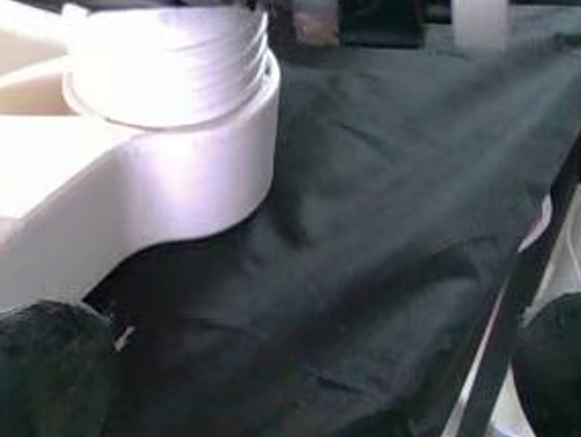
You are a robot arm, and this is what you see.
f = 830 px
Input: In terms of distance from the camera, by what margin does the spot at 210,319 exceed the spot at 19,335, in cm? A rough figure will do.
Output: 14 centimeters.
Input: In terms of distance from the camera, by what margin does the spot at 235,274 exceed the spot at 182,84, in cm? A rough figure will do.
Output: 3 centimeters.
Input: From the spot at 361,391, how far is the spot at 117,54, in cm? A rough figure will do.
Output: 10 centimeters.
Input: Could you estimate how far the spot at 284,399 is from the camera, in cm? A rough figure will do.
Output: 20 centimeters.
